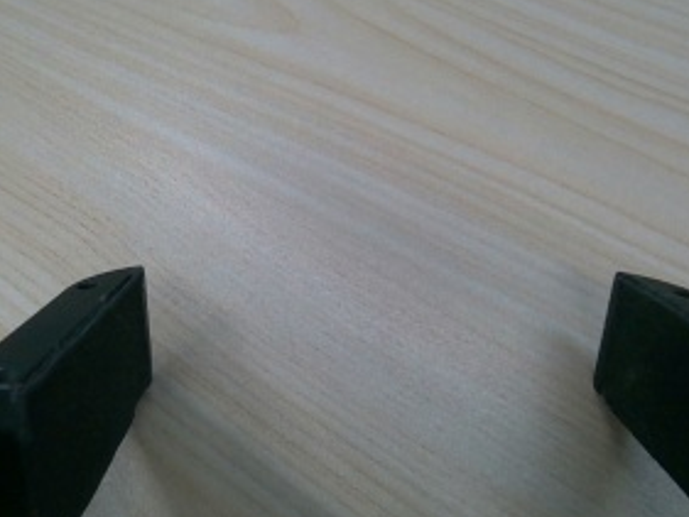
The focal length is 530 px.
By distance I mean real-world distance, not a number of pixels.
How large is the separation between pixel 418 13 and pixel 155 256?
0.329 ft

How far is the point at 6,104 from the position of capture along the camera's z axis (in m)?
0.131

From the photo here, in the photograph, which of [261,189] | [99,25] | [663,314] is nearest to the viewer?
[663,314]

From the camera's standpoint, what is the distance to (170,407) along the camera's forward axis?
0.099m

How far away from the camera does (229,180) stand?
123 mm

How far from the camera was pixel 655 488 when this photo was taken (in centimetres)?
9.6

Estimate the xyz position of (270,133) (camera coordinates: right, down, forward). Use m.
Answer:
(-0.018, -0.031, 0.129)

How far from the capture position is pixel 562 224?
12.1 centimetres

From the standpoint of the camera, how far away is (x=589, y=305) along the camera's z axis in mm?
112

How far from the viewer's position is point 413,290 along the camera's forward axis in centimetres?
11.2

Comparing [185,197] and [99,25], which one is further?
[99,25]

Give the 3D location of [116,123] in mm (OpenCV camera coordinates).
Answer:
(-57, -33, 129)

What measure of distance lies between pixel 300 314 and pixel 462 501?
4.5 centimetres

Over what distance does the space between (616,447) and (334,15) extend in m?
0.126

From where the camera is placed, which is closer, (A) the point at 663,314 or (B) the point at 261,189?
(A) the point at 663,314

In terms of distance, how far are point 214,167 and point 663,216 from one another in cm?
10.3

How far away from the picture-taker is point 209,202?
0.392 feet

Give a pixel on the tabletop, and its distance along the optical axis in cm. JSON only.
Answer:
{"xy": [354, 145], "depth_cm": 12.9}
